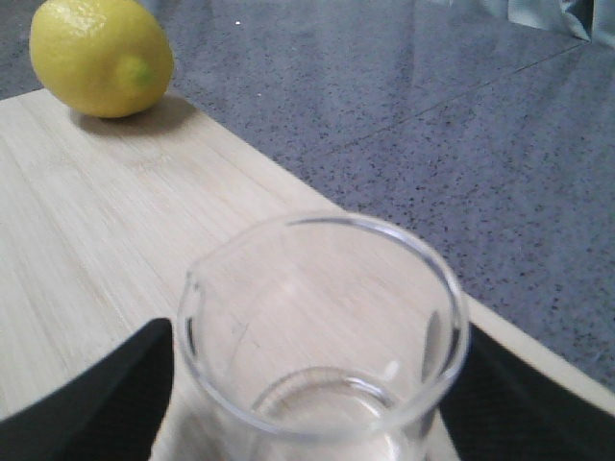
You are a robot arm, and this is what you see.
- How far is it, along the gripper's heading, from the fingertips to the lemon, in m?
- 0.138 meters.
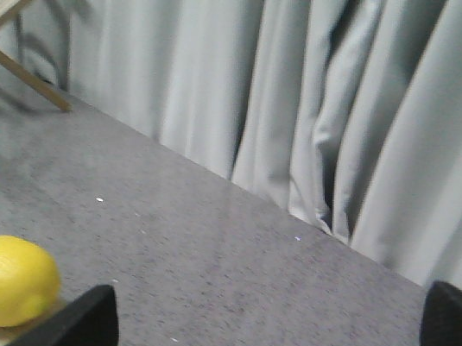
- How far is it, along the gripper's heading, from the fingertips to the lemon, in m?
- 0.169 meters.
